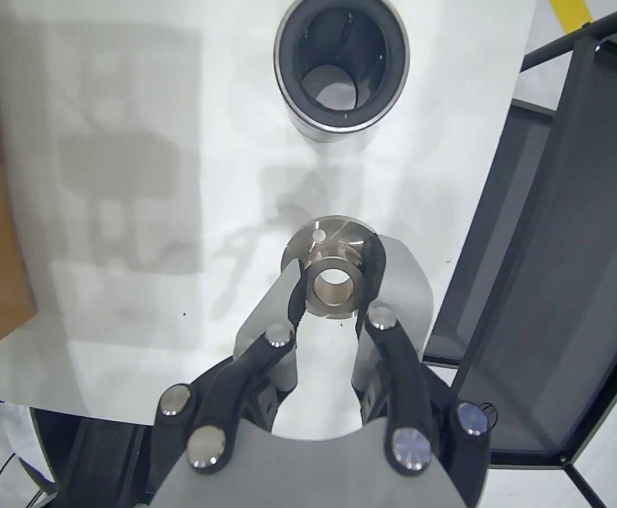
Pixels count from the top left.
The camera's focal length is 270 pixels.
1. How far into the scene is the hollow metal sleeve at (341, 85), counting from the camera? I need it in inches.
6.3 inches
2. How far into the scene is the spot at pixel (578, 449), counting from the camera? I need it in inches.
20.9 inches
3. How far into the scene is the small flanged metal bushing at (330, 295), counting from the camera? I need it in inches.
5.0 inches
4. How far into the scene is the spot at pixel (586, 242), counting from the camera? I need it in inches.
16.0 inches
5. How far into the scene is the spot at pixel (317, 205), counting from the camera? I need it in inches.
7.2 inches
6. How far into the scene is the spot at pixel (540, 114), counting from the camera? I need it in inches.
26.9 inches
